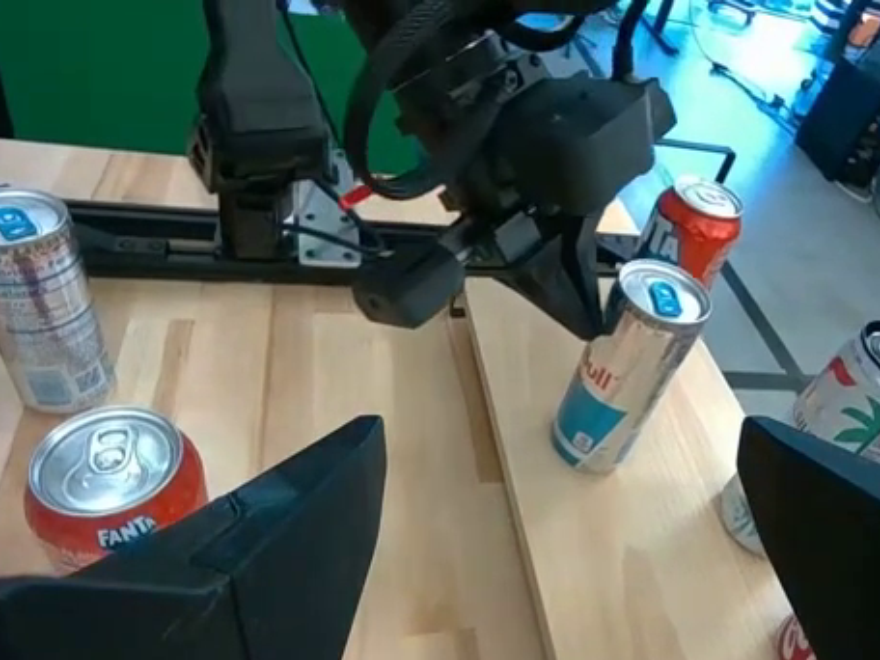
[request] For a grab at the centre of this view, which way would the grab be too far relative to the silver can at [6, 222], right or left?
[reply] Right
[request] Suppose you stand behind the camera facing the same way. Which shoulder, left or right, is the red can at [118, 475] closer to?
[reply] Left
